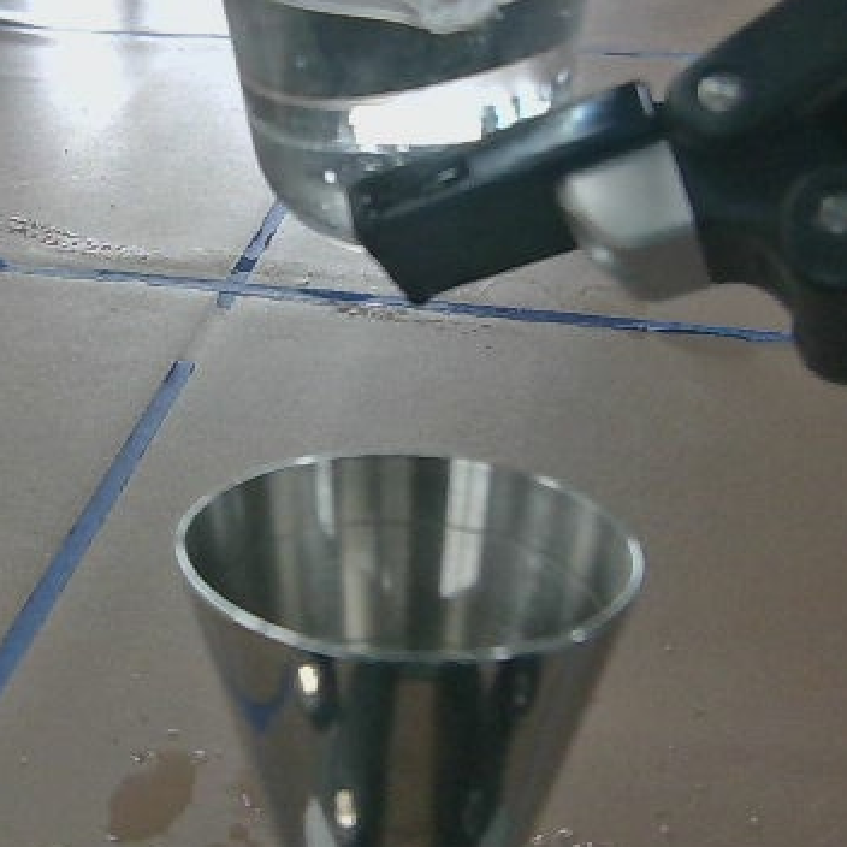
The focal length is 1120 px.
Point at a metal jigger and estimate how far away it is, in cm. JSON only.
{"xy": [412, 617], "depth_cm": 19.7}
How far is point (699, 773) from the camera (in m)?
0.329
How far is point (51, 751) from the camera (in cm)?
34.6
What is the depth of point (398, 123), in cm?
13.8
